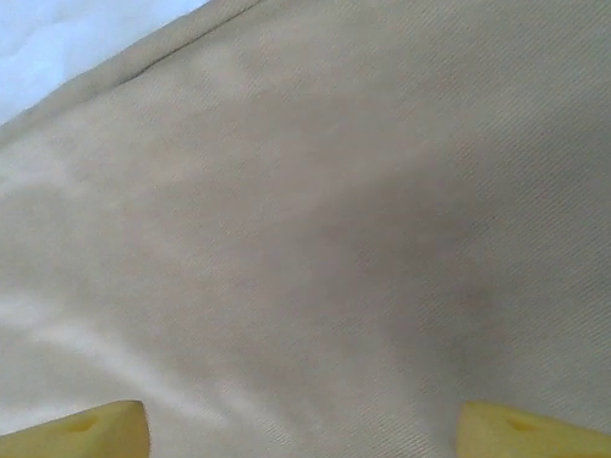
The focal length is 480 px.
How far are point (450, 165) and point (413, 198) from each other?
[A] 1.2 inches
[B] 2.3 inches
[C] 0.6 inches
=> [C] 0.6 inches
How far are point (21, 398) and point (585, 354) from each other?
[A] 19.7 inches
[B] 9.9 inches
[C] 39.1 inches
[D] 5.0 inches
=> [B] 9.9 inches
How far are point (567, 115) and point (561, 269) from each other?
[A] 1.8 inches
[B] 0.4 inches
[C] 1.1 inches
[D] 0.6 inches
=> [A] 1.8 inches
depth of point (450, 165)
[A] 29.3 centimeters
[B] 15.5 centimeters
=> [B] 15.5 centimeters
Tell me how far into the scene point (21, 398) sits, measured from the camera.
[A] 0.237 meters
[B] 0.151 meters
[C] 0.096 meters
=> [A] 0.237 meters
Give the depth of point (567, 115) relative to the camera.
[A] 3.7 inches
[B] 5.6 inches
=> [B] 5.6 inches
